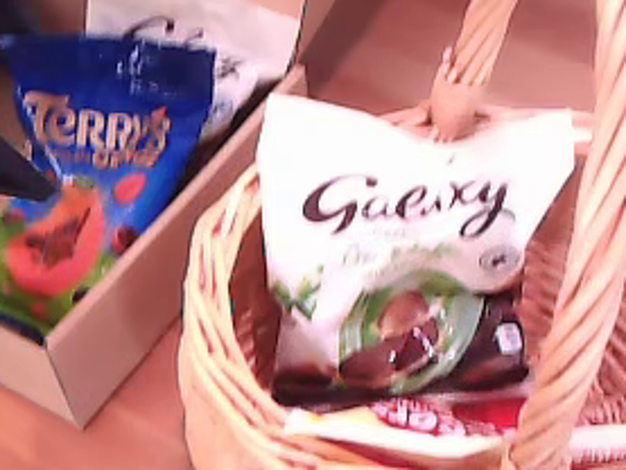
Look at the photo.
camera-to-pixel (333, 143) distance (centimetres)	39.1
true distance pixel (401, 50) to pixel (53, 55) (centimetres)	21.7
depth at pixel (401, 50) (centimetres)	62.5
